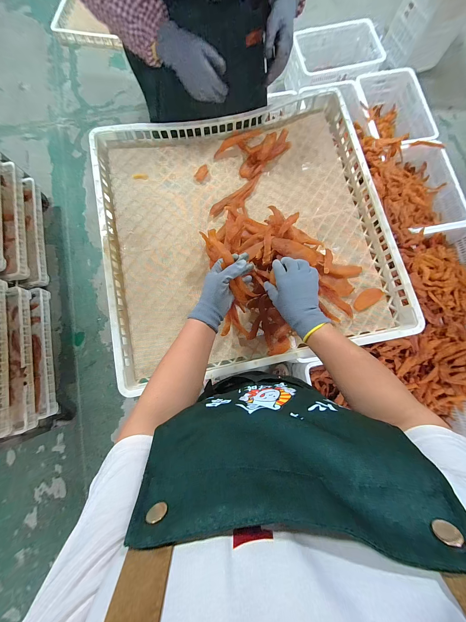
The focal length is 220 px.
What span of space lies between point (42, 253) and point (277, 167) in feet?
4.48

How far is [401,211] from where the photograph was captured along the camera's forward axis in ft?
3.52

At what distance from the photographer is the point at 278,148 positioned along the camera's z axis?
60.4 centimetres

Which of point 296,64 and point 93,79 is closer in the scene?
point 296,64

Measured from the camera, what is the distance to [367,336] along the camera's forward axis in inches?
19.87

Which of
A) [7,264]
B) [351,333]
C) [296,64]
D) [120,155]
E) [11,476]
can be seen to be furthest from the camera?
[296,64]

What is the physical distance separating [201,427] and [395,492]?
0.547 ft

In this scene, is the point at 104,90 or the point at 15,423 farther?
the point at 104,90

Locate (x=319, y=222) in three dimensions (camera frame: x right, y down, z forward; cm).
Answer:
(22.7, -23.1, 57.9)

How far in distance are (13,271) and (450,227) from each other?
7.711 ft

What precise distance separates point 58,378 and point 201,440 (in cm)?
153.7

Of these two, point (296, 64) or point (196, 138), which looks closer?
point (196, 138)

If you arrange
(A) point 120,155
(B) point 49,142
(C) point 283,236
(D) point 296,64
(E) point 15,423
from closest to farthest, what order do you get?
(C) point 283,236 → (A) point 120,155 → (E) point 15,423 → (D) point 296,64 → (B) point 49,142

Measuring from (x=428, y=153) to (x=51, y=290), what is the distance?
92.56 inches

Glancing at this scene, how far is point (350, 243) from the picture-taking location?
0.57m

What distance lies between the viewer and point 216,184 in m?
0.62

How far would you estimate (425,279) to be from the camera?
1042 millimetres

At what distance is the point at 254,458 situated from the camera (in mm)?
185

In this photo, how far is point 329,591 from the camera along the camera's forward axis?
0.432ft

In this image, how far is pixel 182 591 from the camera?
0.429 ft

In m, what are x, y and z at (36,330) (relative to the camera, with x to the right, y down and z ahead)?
(-0.997, 0.097, 1.123)

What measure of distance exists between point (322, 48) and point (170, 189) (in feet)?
5.76

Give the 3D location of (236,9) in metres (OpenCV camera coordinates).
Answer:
(0.007, -0.712, 0.524)
